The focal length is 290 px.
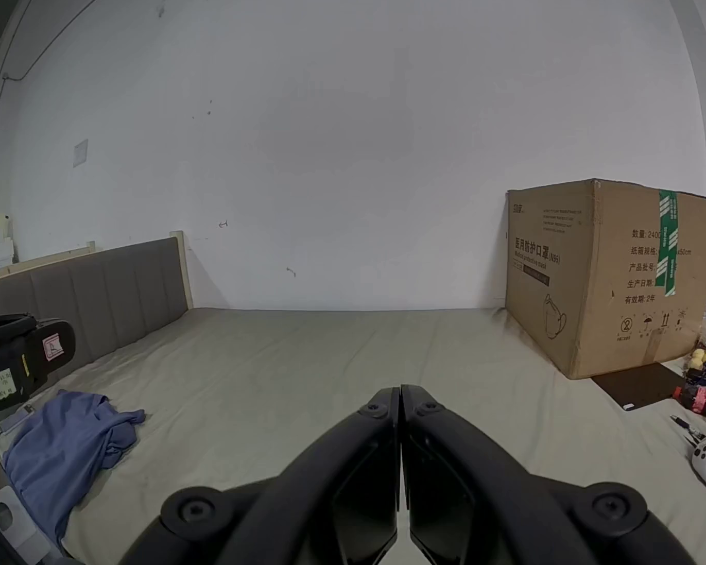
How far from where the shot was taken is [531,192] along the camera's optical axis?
796 mm

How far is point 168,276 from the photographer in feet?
3.96

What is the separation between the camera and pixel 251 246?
1266mm

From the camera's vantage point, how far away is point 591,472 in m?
0.30

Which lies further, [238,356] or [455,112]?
[455,112]

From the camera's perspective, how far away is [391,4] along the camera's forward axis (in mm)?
889

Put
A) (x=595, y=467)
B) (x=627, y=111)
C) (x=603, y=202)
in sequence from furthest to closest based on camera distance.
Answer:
(x=627, y=111)
(x=603, y=202)
(x=595, y=467)

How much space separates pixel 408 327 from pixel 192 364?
72.1 cm

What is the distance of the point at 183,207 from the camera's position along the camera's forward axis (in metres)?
1.28

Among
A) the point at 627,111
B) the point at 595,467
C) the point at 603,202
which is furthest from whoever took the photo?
the point at 627,111

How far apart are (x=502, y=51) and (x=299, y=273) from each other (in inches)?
51.47

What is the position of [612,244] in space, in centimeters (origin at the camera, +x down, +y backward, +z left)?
(-7.7, -46.7, -56.7)

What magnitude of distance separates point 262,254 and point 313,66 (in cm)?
84.6

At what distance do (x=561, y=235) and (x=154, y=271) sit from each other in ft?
4.93

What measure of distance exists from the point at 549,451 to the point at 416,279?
0.86 m

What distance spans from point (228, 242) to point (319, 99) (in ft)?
2.42

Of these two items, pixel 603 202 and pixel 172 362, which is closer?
pixel 603 202

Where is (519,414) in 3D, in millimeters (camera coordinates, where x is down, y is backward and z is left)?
(280, -497, -329)

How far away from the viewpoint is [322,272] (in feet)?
4.05

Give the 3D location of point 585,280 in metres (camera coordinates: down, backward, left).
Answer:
(0.003, -0.517, -0.520)

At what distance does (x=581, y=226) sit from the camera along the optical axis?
1.713 feet

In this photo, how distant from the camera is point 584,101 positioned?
2.722 ft

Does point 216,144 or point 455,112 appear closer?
point 455,112
